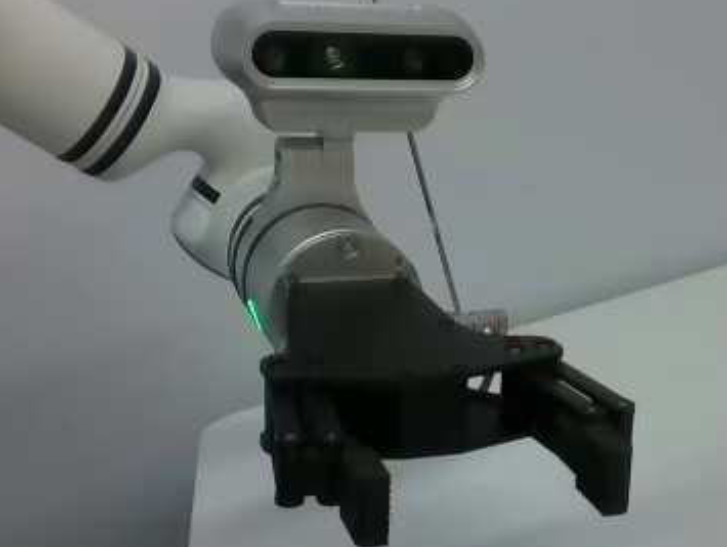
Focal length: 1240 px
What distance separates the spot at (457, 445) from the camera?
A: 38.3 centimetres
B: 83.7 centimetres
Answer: A
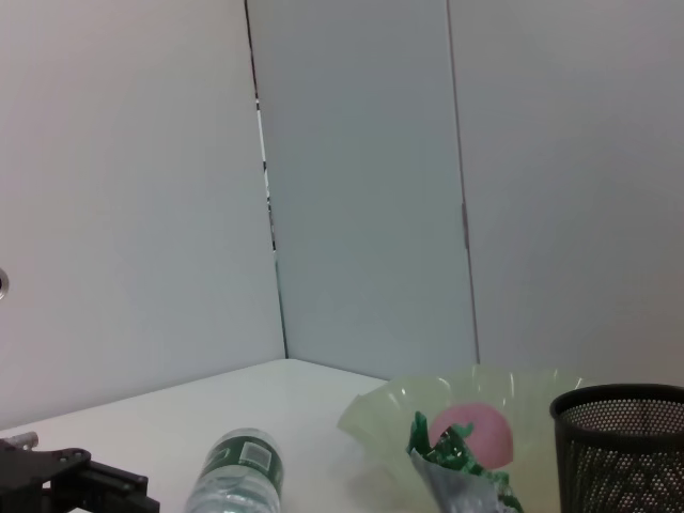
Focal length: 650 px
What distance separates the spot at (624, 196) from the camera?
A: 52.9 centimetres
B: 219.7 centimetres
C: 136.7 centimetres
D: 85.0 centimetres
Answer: A
